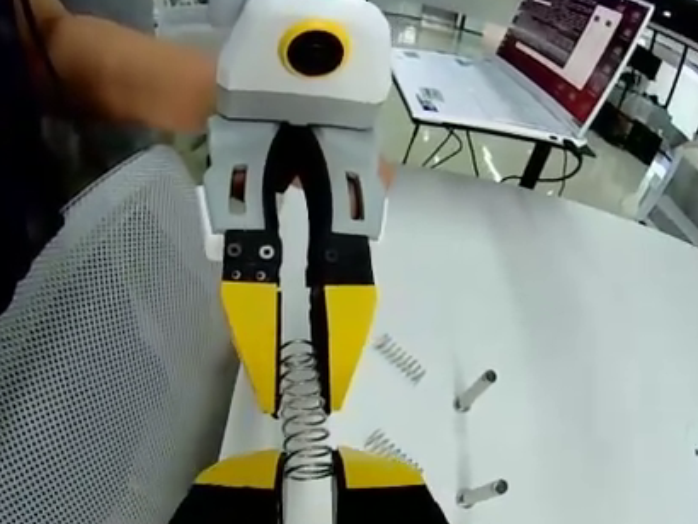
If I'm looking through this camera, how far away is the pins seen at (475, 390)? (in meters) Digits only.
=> 0.264
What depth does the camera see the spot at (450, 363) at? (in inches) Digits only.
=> 12.8
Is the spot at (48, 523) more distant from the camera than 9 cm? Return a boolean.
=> true
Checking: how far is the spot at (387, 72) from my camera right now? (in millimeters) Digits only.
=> 140
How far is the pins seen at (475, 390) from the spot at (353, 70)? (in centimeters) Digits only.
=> 24.3
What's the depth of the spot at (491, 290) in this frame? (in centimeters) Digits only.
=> 40.2
